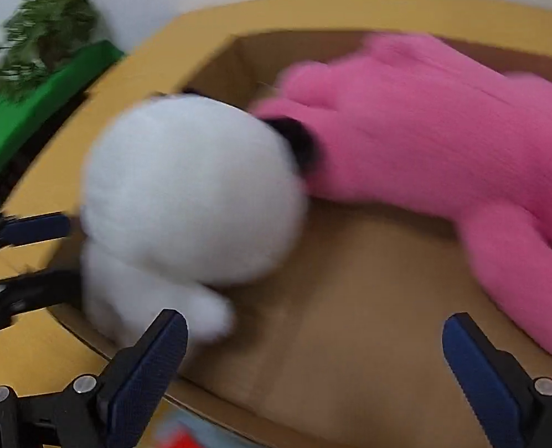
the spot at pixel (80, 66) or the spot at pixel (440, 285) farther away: spot at pixel (80, 66)
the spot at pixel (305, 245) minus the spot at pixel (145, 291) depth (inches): 2.7
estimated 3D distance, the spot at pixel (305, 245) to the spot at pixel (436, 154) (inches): 4.7
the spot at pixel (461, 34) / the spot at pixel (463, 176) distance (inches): 15.7
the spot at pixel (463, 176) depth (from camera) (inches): 7.6
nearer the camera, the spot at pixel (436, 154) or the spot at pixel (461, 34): spot at pixel (436, 154)
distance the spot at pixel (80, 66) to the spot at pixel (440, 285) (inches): 46.9
